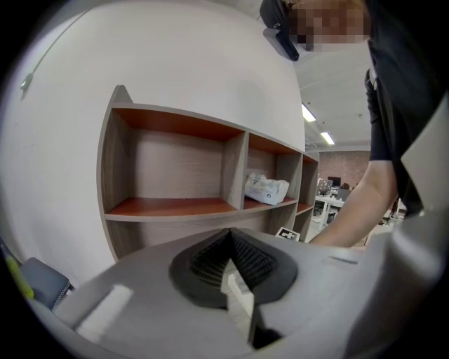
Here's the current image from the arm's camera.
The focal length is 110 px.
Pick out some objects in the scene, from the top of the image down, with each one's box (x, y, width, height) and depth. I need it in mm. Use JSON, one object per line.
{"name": "wooden shelf unit", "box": [97, 86, 221, 174], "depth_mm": 284}
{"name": "white tissue pack", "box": [245, 173, 44, 32], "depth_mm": 361}

